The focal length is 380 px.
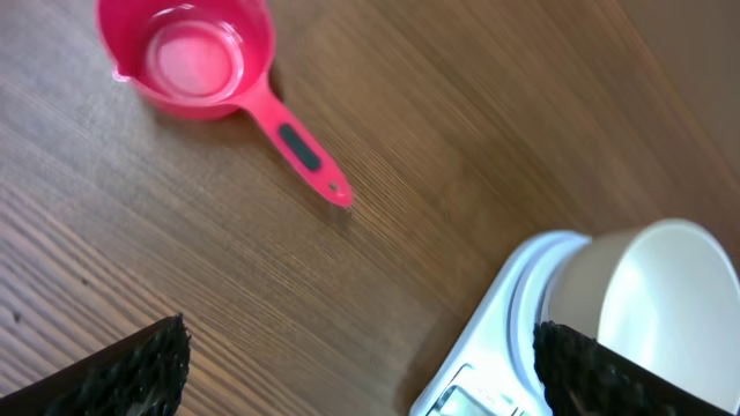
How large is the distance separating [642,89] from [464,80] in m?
0.24

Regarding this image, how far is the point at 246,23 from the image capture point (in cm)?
23.4

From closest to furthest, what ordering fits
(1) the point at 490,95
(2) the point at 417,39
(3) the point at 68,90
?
1. (3) the point at 68,90
2. (2) the point at 417,39
3. (1) the point at 490,95

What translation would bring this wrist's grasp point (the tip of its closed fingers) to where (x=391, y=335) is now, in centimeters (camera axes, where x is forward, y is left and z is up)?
(18.9, -1.7, -6.2)

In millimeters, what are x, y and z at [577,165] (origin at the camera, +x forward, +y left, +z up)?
(372, -206, 44)

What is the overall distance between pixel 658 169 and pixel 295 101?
412 mm

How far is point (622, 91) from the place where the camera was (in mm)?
405

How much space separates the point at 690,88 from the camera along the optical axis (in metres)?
0.45

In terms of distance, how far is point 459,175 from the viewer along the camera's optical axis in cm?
31.7

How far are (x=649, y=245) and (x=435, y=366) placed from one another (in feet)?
0.62

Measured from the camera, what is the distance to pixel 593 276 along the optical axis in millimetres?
242

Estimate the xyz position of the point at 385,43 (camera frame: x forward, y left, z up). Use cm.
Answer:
(29.8, -1.2, 13.2)

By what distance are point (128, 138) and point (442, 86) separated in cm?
23.4

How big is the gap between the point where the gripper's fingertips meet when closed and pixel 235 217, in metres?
0.18

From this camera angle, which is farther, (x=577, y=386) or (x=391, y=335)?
(x=391, y=335)

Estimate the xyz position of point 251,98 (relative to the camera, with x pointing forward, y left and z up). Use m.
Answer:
(0.209, 0.067, 0.062)

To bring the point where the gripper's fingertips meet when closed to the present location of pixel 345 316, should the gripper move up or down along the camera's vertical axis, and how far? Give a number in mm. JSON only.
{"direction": "down", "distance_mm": 43}

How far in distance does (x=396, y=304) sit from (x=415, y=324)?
2.4 cm

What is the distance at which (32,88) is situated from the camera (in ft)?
0.69

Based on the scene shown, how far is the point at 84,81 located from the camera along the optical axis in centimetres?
21.9

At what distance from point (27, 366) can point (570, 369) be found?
0.27m

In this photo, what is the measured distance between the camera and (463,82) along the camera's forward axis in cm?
32.4

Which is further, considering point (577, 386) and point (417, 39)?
point (417, 39)

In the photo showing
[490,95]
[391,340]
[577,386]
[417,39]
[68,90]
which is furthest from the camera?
[490,95]

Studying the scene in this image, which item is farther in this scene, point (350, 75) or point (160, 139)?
point (350, 75)

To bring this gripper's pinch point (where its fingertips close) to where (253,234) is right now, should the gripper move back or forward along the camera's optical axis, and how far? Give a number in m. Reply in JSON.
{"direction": "forward", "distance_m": 0.155}

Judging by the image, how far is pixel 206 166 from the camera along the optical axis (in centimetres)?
24.2
